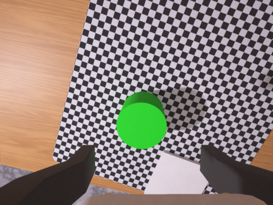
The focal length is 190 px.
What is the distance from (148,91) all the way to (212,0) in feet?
0.464

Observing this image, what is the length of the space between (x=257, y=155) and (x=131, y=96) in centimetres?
22.0

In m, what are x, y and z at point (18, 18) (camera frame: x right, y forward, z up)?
(-0.162, 0.255, 0.116)

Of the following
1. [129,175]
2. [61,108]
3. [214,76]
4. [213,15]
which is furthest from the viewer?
[129,175]

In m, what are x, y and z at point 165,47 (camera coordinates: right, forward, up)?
(0.039, 0.252, 0.075)

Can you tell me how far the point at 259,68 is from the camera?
25.2cm

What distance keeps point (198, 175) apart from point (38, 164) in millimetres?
273

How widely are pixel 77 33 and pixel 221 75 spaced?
20.8cm

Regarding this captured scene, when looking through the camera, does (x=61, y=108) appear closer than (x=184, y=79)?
No

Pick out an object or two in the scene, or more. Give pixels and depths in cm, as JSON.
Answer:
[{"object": "tile", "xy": [176, 176], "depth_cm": 30.4}, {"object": "cylinder", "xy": [142, 120], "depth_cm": 22.7}]

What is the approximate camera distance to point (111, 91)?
27.5 cm

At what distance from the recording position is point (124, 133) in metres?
0.234

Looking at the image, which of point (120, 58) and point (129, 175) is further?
point (129, 175)

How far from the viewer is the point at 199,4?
234 mm

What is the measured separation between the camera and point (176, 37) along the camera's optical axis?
0.810 feet

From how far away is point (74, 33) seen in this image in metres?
0.257

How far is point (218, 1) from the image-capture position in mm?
231

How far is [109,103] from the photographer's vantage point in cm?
28.1
